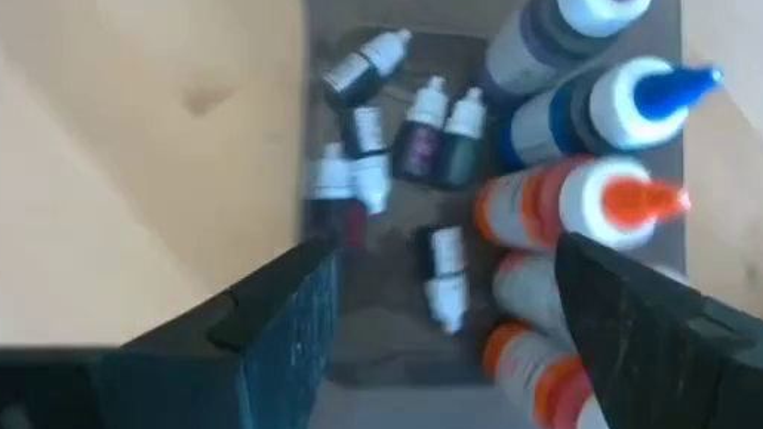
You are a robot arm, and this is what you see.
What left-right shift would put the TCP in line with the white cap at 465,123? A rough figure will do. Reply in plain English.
Around 2 centimetres right.
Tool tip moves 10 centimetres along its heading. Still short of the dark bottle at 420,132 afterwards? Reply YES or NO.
YES
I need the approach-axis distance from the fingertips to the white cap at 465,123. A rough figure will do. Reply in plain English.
13 centimetres from the fingertips.
